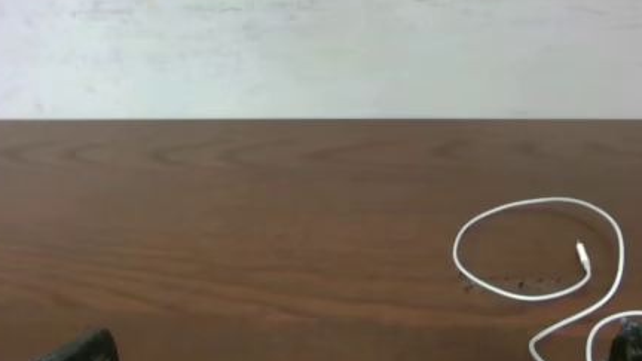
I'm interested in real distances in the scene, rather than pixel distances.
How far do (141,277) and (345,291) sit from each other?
0.535 feet

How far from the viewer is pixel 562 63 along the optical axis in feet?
1.788

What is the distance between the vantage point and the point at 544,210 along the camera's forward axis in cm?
40.9

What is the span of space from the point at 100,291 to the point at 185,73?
1.137 ft

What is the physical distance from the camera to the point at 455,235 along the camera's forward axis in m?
0.392

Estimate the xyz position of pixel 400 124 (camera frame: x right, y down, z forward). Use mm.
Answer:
(99, -69, 596)

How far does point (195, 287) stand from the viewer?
0.369 m

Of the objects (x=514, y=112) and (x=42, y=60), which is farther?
(x=42, y=60)

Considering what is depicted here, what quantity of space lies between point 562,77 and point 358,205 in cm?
30.8

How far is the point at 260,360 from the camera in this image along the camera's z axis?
0.302 m

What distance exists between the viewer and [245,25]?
0.597 meters

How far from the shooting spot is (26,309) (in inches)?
14.49

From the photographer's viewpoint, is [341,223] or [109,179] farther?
[109,179]

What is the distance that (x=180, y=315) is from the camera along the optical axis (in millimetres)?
345

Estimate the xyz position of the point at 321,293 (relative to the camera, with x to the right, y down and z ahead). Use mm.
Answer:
(1, 83, 349)

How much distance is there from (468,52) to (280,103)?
9.60 inches

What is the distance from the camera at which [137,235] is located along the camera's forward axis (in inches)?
17.34

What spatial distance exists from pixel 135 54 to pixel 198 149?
16.5 centimetres

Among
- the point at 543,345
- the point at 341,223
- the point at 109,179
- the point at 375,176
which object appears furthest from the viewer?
the point at 109,179

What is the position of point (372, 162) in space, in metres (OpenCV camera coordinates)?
(0.056, -0.019, 0.517)

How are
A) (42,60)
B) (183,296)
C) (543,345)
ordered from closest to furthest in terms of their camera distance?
(543,345)
(183,296)
(42,60)

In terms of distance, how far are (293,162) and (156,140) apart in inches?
7.75

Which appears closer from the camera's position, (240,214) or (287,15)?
(240,214)
